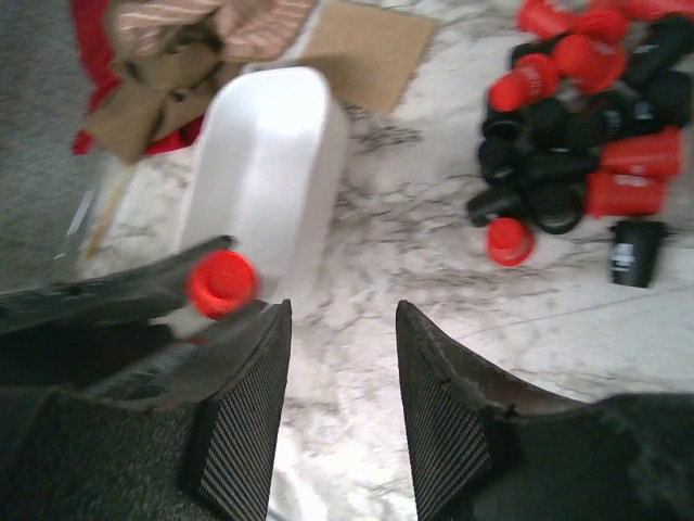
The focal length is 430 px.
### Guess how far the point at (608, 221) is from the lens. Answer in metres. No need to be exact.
0.31

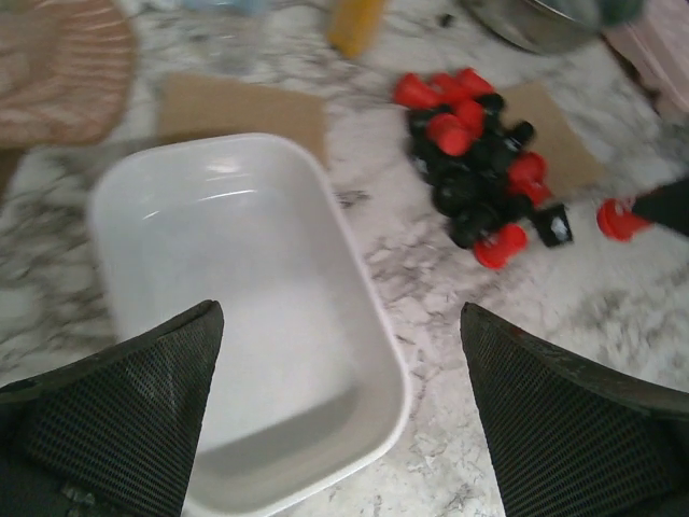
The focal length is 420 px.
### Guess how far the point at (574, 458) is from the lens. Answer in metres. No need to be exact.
0.08

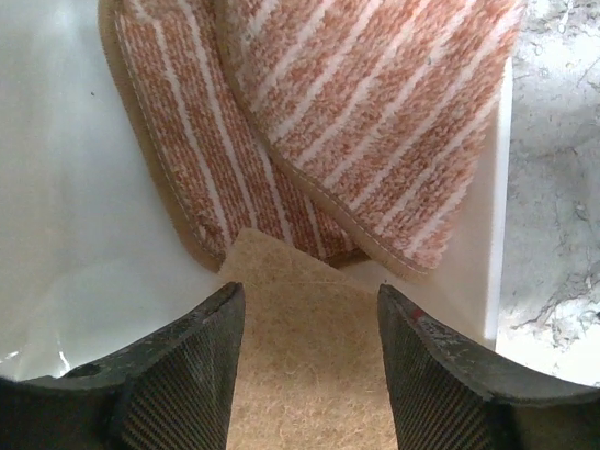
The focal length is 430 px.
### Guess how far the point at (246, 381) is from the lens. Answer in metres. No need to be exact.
0.15

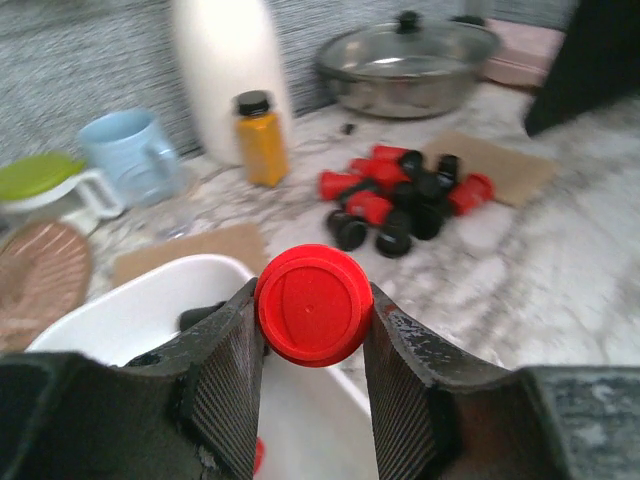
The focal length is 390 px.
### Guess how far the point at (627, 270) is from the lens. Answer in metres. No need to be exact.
0.33

